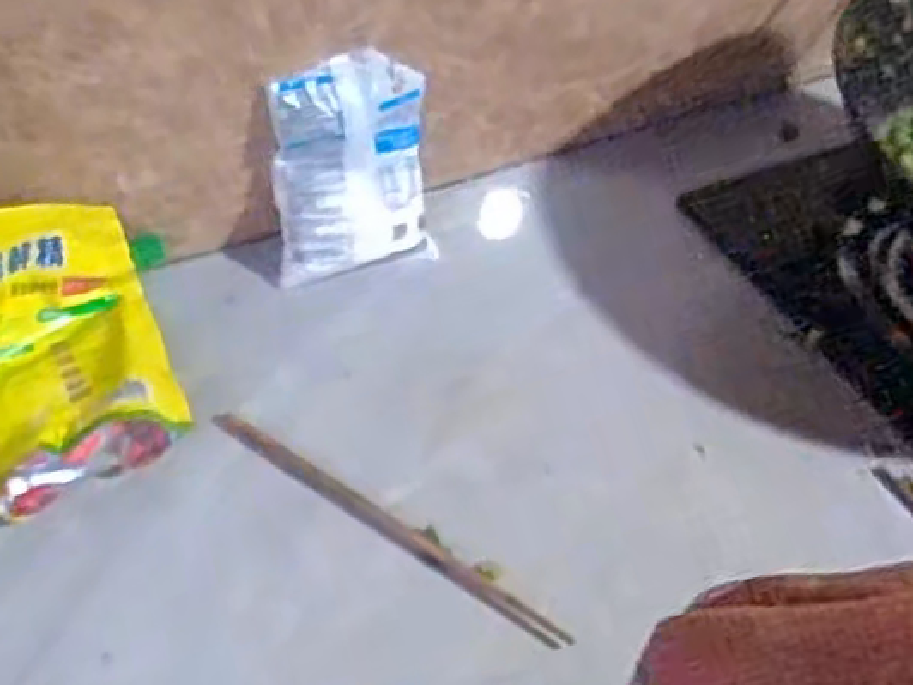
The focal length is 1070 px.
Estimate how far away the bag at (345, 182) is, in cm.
72.3
